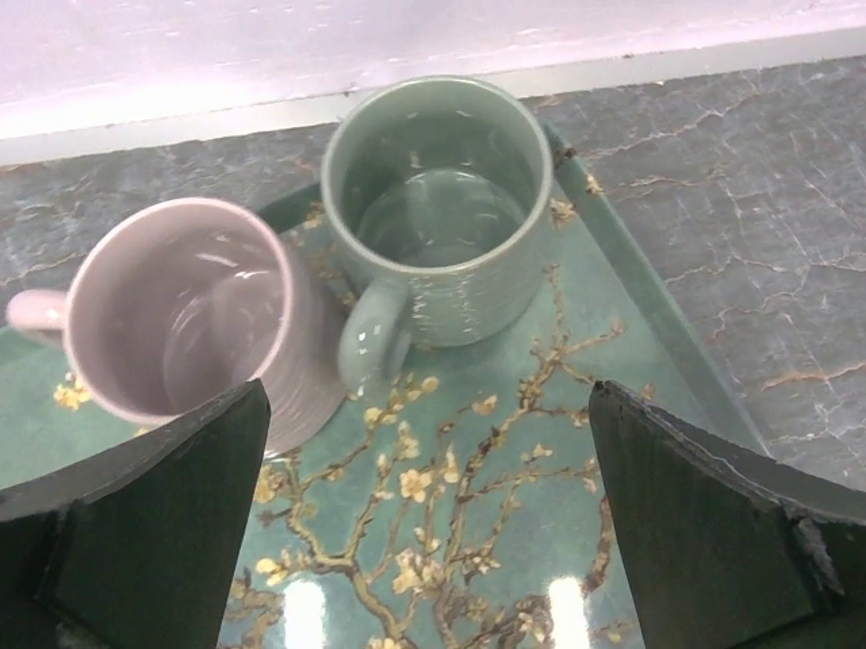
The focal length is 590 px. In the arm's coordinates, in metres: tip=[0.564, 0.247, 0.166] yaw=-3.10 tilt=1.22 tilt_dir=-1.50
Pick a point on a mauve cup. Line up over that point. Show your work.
Mauve cup: at (194, 311)
Going straight down, the gripper lands at: (445, 455)
Gap right in the picture ≈ -0.131 m
Gap up in the picture ≈ 0.073 m
Picture right, in the arm's axes = (cos(yaw), sin(yaw)) = (cos(-3.10), sin(-3.10)) = (-0.999, -0.042)
Picture up, in the arm's axes = (-sin(yaw), cos(yaw)) = (0.042, -0.999)
Move = gap right * picture right + gap up * picture up = -0.131 * (-0.999, -0.042) + 0.073 * (0.042, -0.999) = (0.134, -0.067) m
Target = tip + move = (0.564, 0.247) + (0.134, -0.067) = (0.698, 0.180) m
Length of the move = sqrt(0.134^2 + (-0.067)^2) = 0.150 m
Already lined up (within 0.02 m)? 0.150 >= 0.02, so no
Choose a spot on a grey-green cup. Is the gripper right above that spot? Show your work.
Grey-green cup: at (437, 156)
Going straight down, the gripper lands at: (445, 455)
Gap right in the picture ≈ -0.003 m
Gap up in the picture ≈ 0.150 m
Picture right, in the arm's axes = (cos(yaw), sin(yaw)) = (cos(-3.10), sin(-3.10)) = (-0.999, -0.042)
Picture up, in the arm's axes = (-sin(yaw), cos(yaw)) = (0.042, -0.999)
Move = gap right * picture right + gap up * picture up = -0.003 * (-0.999, -0.042) + 0.150 * (0.042, -0.999) = (0.009, -0.150) m
Target = tip + move = (0.564, 0.247) + (0.009, -0.150) = (0.573, 0.097) m
Length of the move = sqrt(0.009^2 + (-0.150)^2) = 0.150 m
Lined up (within 0.02 m)? 0.150 >= 0.02, so no
